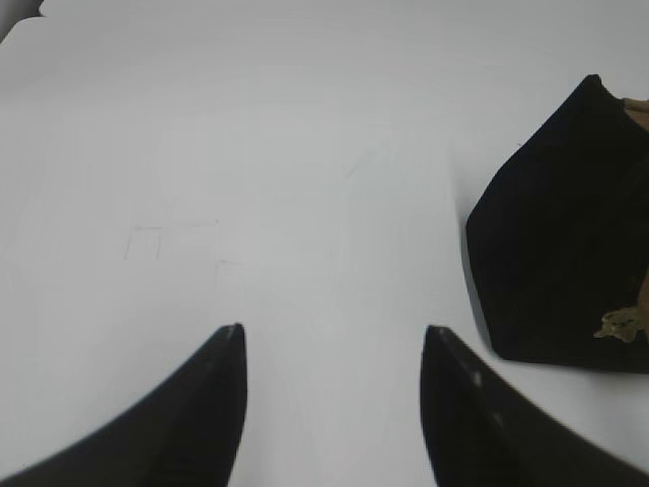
more remote of point (472, 53) and point (207, 361): point (472, 53)
more remote of point (95, 38) and point (47, 375): point (95, 38)
more remote of point (520, 389) and point (47, 114): point (47, 114)
point (77, 204) z distance from camera: 355 mm
direct distance point (47, 375)–point (207, 361): 226 mm
